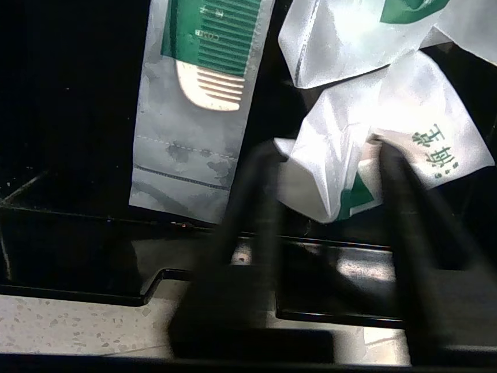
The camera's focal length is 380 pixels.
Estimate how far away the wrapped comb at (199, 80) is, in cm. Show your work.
True size ≈ 4.0 cm
Endpoints: (142, 68), (252, 92)
Size in pixels = sqrt((252 - 142)^2 + (92 - 68)^2) = 113 px
Depth = focal length * true size / size in pixels = 380 * 4.0 / 113 = 13.5 cm
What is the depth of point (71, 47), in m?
0.134
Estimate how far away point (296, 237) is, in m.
0.159
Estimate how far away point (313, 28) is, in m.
0.103
